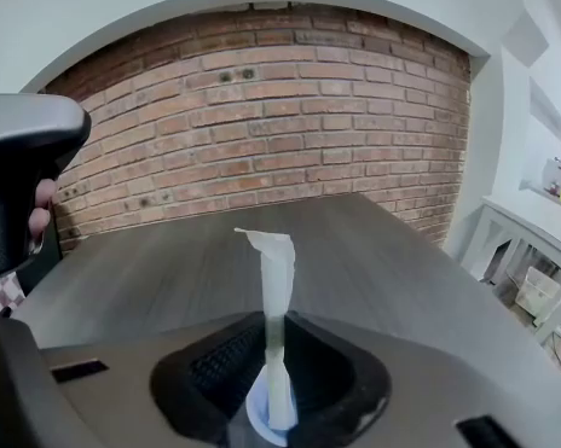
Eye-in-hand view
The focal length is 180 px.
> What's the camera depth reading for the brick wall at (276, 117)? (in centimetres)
53.0
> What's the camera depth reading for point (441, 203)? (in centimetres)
78.1
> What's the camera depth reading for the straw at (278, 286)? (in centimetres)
10.6
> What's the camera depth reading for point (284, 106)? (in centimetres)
51.7
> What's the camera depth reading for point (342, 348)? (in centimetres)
6.5
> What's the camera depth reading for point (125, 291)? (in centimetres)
31.2
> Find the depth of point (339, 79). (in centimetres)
49.2
